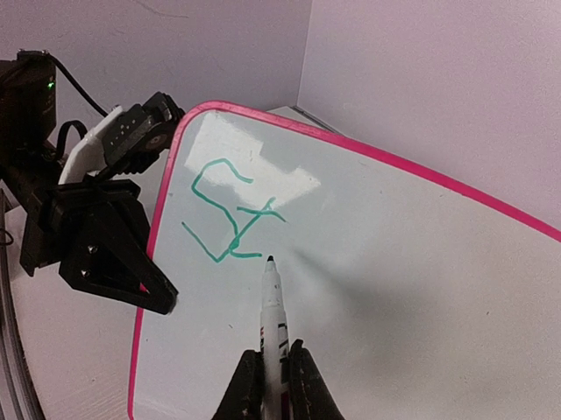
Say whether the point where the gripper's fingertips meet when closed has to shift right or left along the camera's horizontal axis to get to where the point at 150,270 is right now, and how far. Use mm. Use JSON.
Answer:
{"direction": "left", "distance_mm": 77}

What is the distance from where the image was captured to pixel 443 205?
13.2 centimetres

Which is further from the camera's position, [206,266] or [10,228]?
[10,228]

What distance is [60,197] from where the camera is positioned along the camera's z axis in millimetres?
148

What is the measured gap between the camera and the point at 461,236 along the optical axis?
0.13 metres

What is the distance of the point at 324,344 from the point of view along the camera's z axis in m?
0.15

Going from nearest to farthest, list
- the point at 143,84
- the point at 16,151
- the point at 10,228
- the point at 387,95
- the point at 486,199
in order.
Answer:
1. the point at 486,199
2. the point at 16,151
3. the point at 10,228
4. the point at 143,84
5. the point at 387,95

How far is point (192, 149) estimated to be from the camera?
0.16 meters

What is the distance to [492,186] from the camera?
1.495 feet

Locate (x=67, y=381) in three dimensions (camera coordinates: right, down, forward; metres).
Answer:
(-0.240, 0.198, 0.254)

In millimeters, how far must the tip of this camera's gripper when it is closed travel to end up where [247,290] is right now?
71

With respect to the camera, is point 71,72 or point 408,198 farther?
point 71,72

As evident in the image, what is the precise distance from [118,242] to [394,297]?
0.521 feet

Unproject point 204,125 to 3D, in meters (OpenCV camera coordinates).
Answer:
(-0.038, -0.046, 0.156)

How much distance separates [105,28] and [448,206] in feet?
1.76

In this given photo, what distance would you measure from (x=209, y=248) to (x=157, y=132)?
72 millimetres

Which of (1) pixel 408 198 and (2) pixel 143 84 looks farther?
(2) pixel 143 84

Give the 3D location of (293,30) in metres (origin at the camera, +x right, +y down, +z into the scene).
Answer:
(0.045, -0.431, 0.634)

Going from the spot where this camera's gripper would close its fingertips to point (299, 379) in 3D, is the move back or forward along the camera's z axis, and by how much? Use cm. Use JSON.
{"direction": "back", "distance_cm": 2.3}

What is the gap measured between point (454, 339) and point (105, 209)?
21.9cm

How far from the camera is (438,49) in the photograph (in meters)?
0.43

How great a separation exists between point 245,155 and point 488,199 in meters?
0.13

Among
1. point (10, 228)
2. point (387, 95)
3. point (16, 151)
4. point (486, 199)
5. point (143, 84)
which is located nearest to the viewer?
point (486, 199)

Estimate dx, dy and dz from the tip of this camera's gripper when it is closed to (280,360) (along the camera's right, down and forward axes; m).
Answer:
(-0.001, -0.006, -0.011)

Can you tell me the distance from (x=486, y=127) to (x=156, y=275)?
1.771 feet

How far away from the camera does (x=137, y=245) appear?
17.3 centimetres

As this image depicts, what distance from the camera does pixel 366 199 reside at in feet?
0.46
